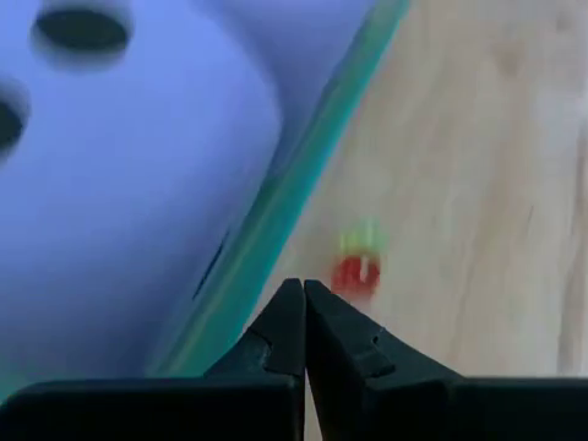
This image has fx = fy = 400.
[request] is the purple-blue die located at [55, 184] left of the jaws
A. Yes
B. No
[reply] A
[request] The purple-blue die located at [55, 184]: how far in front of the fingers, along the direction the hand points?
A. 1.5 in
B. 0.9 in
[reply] A
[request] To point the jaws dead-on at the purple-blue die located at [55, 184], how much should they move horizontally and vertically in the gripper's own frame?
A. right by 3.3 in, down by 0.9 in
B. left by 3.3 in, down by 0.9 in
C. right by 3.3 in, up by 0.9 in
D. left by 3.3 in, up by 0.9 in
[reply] D
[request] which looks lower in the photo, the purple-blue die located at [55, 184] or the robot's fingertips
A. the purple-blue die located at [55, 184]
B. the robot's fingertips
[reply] B
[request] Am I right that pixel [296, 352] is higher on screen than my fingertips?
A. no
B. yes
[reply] A
